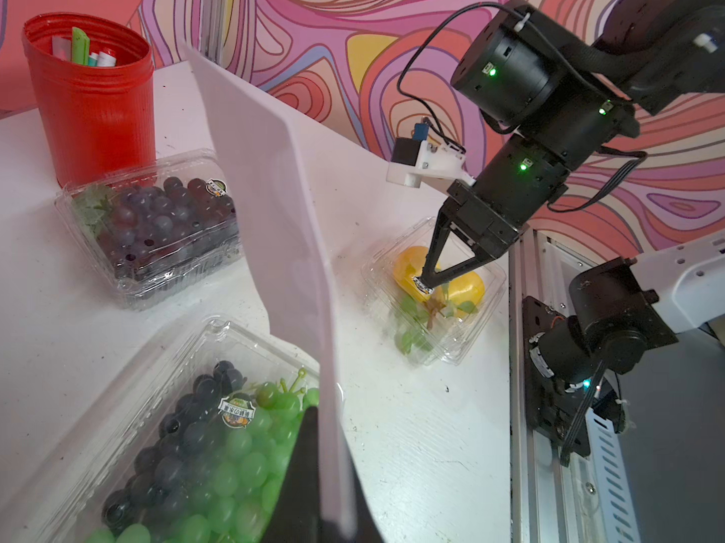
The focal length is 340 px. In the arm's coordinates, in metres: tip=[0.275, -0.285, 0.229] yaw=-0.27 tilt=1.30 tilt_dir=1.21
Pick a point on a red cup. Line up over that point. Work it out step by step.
Red cup: pixel (95, 108)
Spot straight below the gripper: (318, 426)
Error right in the picture ≈ -0.193 m
Error up in the picture ≈ 0.277 m
Picture right, in the arm's axes = (cos(yaw), sin(yaw)) = (cos(-0.27), sin(-0.27)) = (0.964, -0.267)
Picture up, in the arm's axes = (-sin(yaw), cos(yaw)) = (0.267, 0.964)
Move = error right × picture right + error up × picture up = -0.193 × (0.964, -0.267) + 0.277 × (0.267, 0.964) = (-0.112, 0.319) m
Target = tip + move = (0.275, -0.285) + (-0.112, 0.319) = (0.163, 0.034) m
Distance to move = √((-0.112)² + 0.319²) = 0.338 m
Lined up before the move (within 0.02 m)? 0.338 ≥ 0.02, so no
